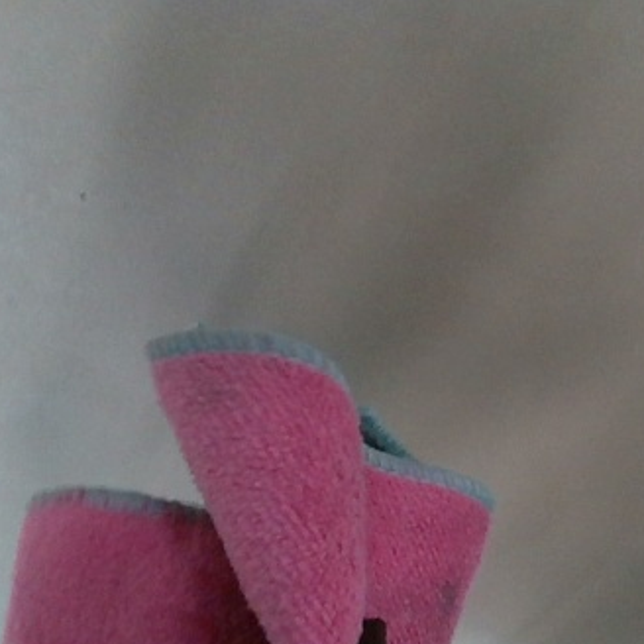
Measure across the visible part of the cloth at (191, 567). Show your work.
Actual size ≈ 10.5 cm
Edge pixels: (22, 537), (455, 616)
Size in the image = sqrt((455 - 22)^2 + (616 - 537)^2) = 440 px
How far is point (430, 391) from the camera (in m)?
0.463
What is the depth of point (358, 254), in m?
0.394
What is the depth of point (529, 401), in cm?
48.3
